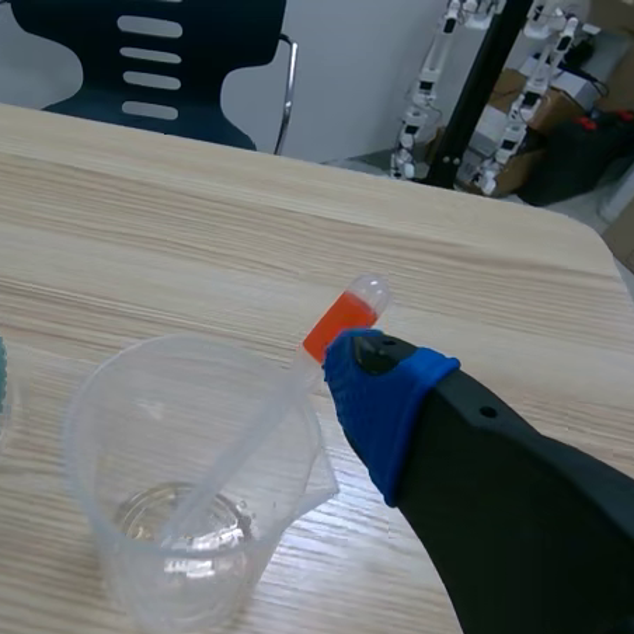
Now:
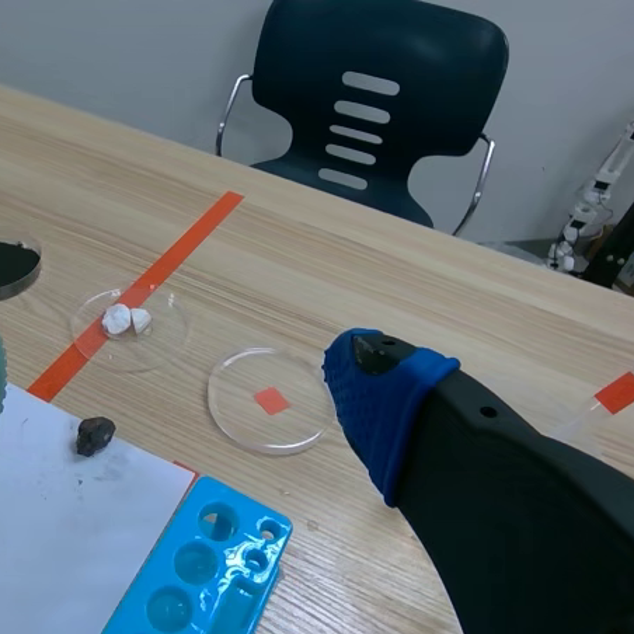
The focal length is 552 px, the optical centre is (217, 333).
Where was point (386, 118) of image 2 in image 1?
[178, 31]
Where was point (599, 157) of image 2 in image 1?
[419, 57]
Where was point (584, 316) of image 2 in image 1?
[377, 218]
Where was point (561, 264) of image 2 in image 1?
[403, 172]
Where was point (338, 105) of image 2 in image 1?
[122, 22]
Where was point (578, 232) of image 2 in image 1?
[413, 137]
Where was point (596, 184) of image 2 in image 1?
[421, 85]
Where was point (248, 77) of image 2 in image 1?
[5, 0]
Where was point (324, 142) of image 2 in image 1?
[120, 69]
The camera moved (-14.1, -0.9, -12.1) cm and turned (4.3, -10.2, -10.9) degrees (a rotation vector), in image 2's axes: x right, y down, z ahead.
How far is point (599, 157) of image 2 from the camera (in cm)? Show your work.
Match in image 1: (419, 57)
Lens distortion: too large to triangulate
Estimated depth ≈ 152.2 cm
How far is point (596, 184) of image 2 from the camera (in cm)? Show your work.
Match in image 1: (421, 85)
Lens distortion: too large to triangulate
Estimated depth ≈ 150.7 cm
